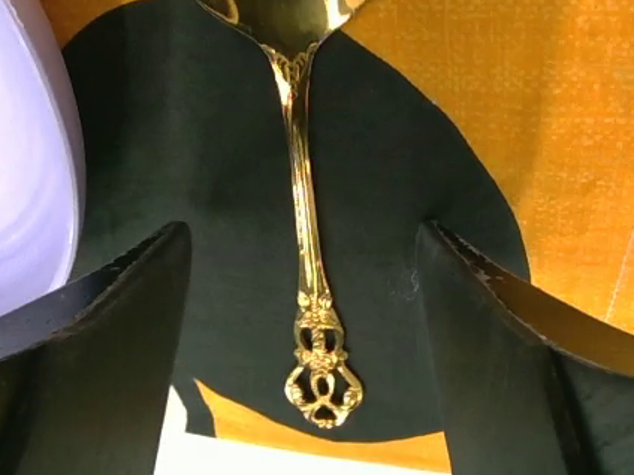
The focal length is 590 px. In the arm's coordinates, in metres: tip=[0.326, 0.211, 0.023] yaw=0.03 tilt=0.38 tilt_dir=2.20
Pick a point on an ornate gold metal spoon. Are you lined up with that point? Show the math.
Ornate gold metal spoon: pixel (290, 127)
Where the gripper would land: (305, 223)
Gap right in the picture ≈ -0.003 m
Gap up in the picture ≈ 0.029 m
Picture right, in the arm's axes = (cos(yaw), sin(yaw)) = (cos(0.03), sin(0.03)) = (1.000, 0.030)
Picture up, in the arm's axes = (-sin(yaw), cos(yaw)) = (-0.030, 1.000)
Move = gap right × picture right + gap up × picture up = -0.003 × (1.000, 0.030) + 0.029 × (-0.030, 1.000) = (-0.004, 0.029) m
New position = tip + move = (0.326, 0.211) + (-0.004, 0.029) = (0.322, 0.240) m
Length of the move = √((-0.004)² + 0.029²) = 0.029 m
Lined up (within 0.02 m)? 0.029 ≥ 0.02, so no
